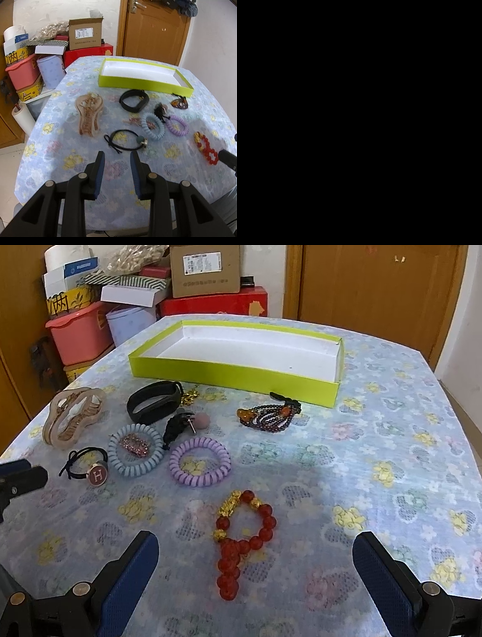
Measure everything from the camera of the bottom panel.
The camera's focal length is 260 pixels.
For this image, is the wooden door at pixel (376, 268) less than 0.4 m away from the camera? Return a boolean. False
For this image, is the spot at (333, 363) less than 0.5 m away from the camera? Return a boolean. True
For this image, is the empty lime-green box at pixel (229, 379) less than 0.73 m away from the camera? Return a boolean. True
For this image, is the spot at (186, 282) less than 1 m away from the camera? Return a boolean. True
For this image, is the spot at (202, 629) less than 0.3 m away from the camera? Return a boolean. True
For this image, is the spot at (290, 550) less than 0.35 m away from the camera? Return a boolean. True
